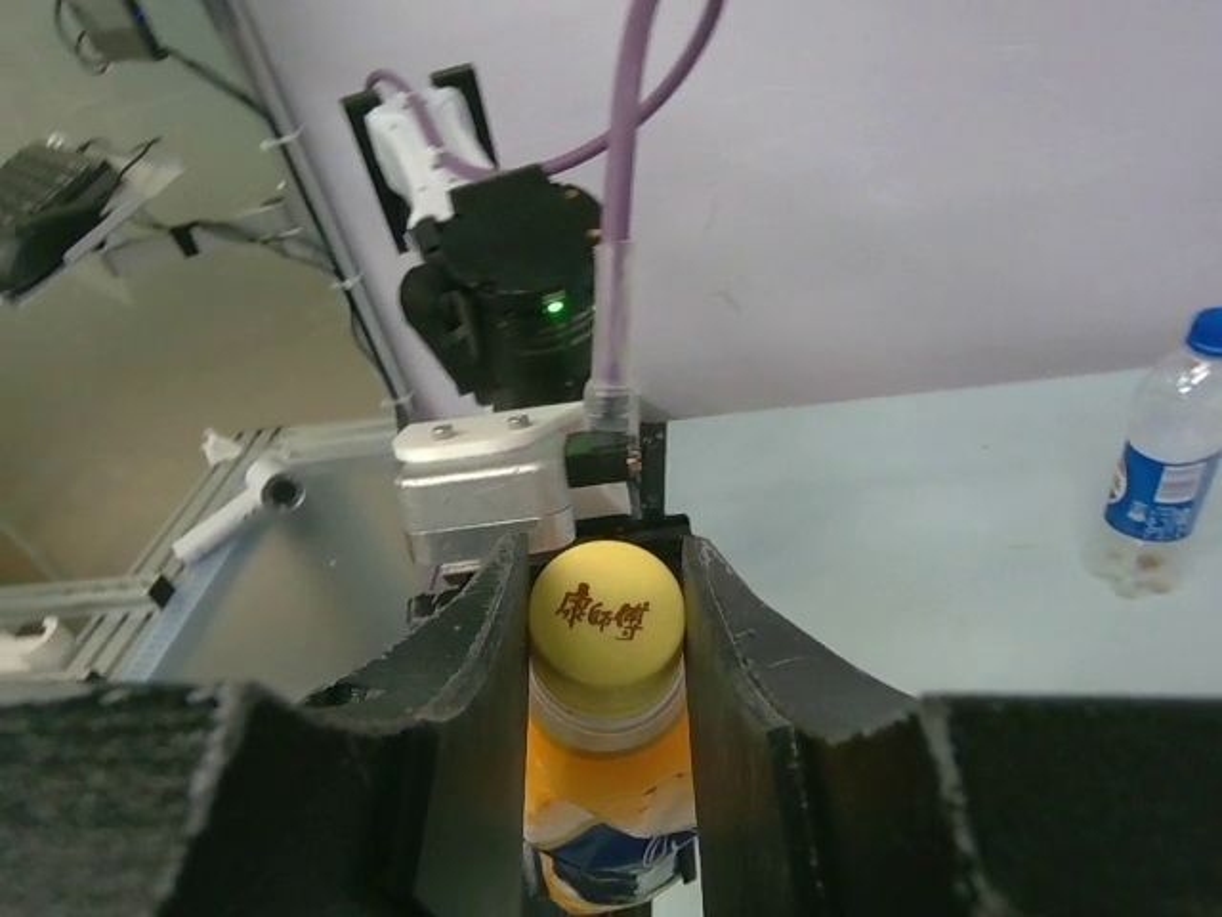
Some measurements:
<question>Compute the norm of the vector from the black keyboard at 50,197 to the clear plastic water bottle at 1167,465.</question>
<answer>about 90.5 centimetres</answer>
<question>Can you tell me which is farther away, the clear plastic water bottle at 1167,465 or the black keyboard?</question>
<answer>the black keyboard</answer>
